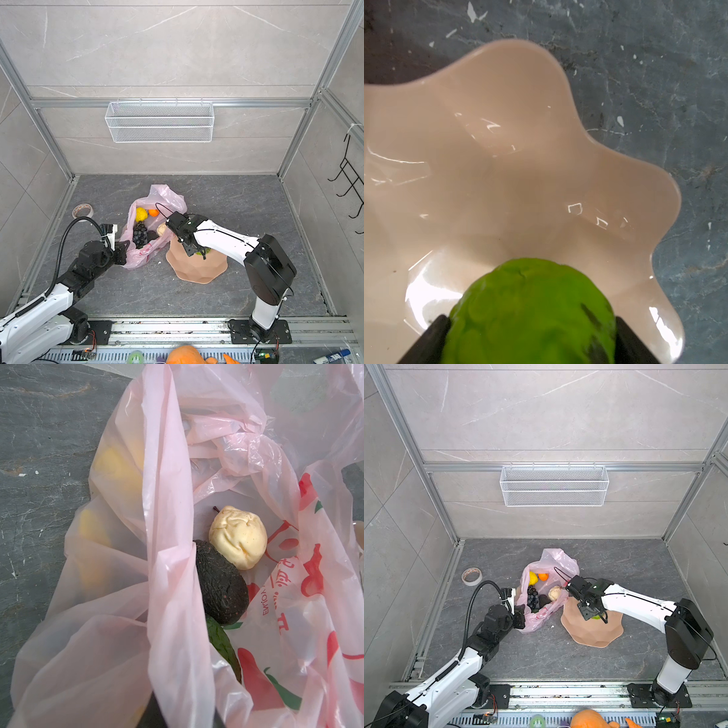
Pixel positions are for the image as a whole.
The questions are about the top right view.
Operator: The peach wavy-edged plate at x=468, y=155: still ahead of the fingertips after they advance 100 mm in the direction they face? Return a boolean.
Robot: False
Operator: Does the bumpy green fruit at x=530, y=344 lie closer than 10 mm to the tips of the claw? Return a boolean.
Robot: False
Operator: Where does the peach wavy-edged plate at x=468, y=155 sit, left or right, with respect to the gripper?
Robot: Left
